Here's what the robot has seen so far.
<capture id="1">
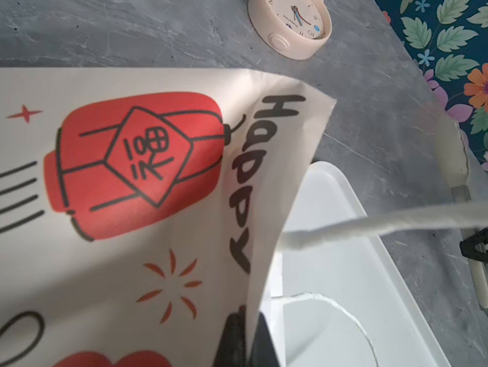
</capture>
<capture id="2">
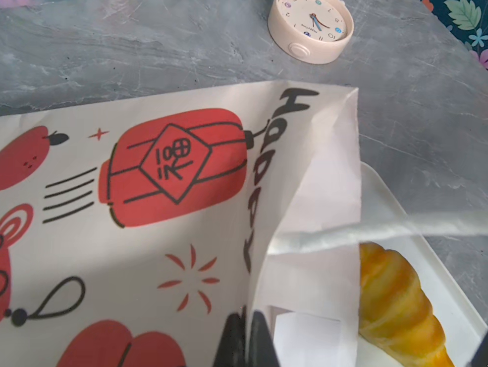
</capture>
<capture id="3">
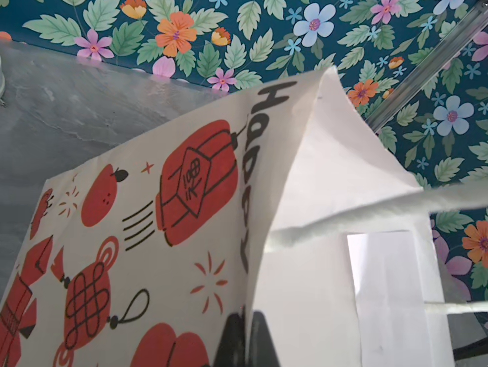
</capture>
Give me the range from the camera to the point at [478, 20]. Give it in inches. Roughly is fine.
Around 27 in.
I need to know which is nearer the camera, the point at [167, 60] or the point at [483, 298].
The point at [167, 60].
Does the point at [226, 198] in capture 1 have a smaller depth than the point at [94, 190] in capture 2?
Yes.
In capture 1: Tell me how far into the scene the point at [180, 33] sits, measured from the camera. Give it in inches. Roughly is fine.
Around 15 in.
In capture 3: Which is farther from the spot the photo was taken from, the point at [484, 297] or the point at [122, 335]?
The point at [484, 297].
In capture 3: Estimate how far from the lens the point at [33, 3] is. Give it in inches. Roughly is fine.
Around 18 in.
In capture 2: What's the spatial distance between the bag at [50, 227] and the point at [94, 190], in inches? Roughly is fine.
Around 1 in.
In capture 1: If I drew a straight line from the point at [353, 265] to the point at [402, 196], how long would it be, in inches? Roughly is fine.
Around 6 in.
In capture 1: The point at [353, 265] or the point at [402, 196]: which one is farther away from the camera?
The point at [402, 196].
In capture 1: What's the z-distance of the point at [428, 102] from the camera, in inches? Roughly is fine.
Around 24 in.
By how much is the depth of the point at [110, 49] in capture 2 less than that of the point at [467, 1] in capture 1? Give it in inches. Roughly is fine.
8 in.
